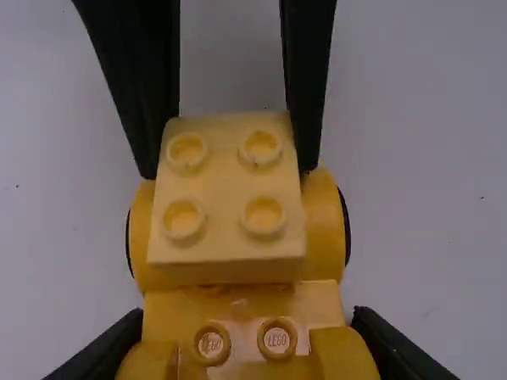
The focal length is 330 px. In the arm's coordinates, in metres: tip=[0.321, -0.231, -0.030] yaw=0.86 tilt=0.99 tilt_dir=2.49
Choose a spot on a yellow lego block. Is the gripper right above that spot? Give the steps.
Yellow lego block: pixel (227, 201)
Spot straight below the gripper: (252, 326)
Offset right in the image ≈ -0.001 m
Offset up in the image ≈ 0.019 m
Image right, in the arm's axes = (cos(yaw), sin(yaw)) = (cos(0.86), sin(0.86)) = (0.652, 0.758)
Image up, in the arm's axes = (-sin(yaw), cos(yaw)) = (-0.758, 0.652)
Move = offset right · image right + offset up · image up = -0.001 · (0.652, 0.758) + 0.019 · (-0.758, 0.652) = (-0.015, 0.012) m
Goal = tip + move = (0.321, -0.231) + (-0.015, 0.012) = (0.306, -0.219) m
Distance to move = √((-0.015)² + 0.012²) = 0.019 m
Lined up (within 0.02 m)? 0.019 < 0.02, so yes
